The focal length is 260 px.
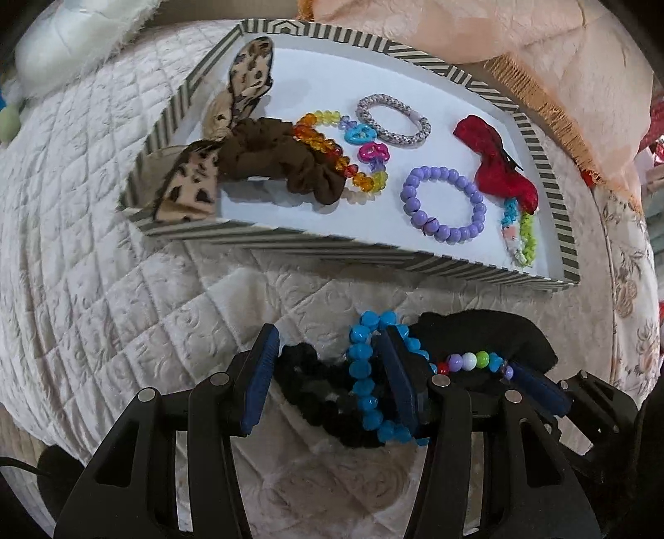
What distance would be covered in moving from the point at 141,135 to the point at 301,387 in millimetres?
209

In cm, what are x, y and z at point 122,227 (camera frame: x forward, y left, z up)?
(11.9, 12.7, 2.8)

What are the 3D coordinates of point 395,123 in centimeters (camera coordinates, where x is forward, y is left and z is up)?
(17.5, -5.3, 11.8)

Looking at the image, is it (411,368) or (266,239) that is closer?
(411,368)

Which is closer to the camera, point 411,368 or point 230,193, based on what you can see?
point 411,368

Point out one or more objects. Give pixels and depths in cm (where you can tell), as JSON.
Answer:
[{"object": "striped tray", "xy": [374, 248], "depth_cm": 11.0}, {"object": "black scrunchie", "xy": [316, 394], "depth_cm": 11.1}, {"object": "blue bead bracelet", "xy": [365, 382]}]

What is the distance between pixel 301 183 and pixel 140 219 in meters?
0.085

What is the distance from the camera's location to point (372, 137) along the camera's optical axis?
16.0 cm

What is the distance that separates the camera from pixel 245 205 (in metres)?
0.134

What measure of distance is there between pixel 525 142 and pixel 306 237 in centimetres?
28.9

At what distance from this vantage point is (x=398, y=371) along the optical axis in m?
0.088

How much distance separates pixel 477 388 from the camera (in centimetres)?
11.0

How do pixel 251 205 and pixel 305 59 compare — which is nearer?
pixel 251 205

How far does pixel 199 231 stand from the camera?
0.348 ft

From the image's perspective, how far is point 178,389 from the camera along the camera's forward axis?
0.103m

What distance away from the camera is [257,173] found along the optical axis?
11.9cm

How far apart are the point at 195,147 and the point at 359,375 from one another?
5.12 inches

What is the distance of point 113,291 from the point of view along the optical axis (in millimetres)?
107
